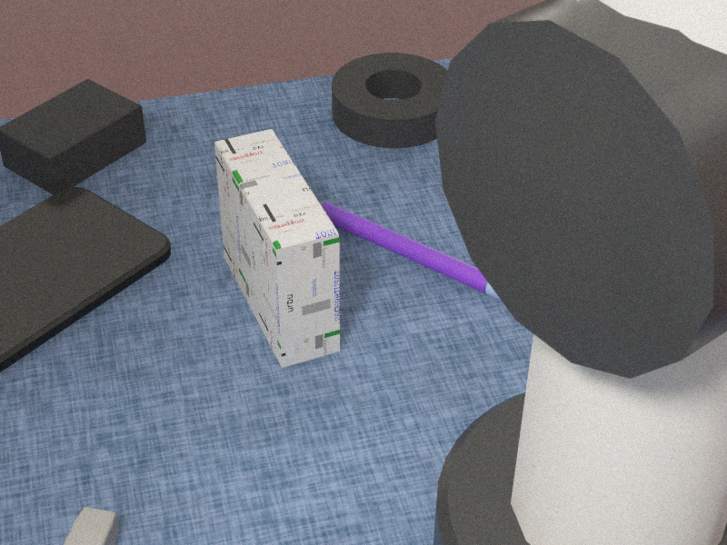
Depth reading at the pen located at <408, 248>? In mm, please. Roughly is fine. Return JSON.
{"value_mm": 610}
Which is at a greater distance from the camera, the box located at <72, 136> or pixel <706, 99>? Return JSON.
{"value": "box located at <72, 136>"}
For the log: distance between the box located at <72, 136> and pixel <620, 80>? In mm, please. Roughly is fine. Return JSON.
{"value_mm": 418}
What's the camera depth reading for pixel <620, 80>? In mm, please. Roughly is fine. Return JSON.
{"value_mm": 289}
From where the camera stands, is pixel <521, 278> or pixel <22, 99> closer? Return JSON.
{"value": "pixel <521, 278>"}
